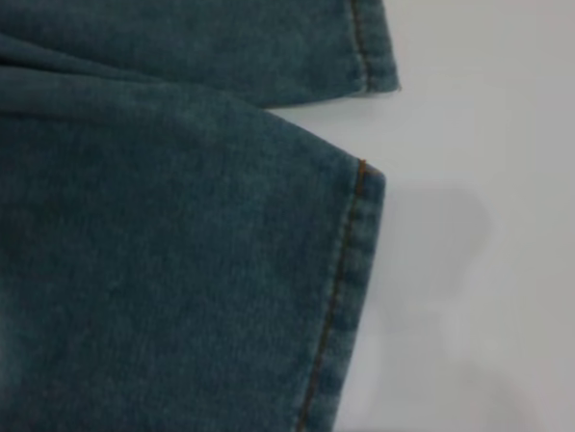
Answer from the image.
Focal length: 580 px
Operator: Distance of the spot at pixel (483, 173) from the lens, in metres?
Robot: 0.280 metres.
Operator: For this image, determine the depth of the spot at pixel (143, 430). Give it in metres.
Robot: 0.216 metres.
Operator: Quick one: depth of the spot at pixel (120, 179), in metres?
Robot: 0.243 metres.
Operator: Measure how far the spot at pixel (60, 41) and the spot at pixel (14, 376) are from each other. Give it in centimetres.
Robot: 14.0 centimetres.
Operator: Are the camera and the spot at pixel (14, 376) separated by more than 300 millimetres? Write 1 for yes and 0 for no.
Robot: 0
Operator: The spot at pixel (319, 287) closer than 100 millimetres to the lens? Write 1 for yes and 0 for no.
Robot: 0
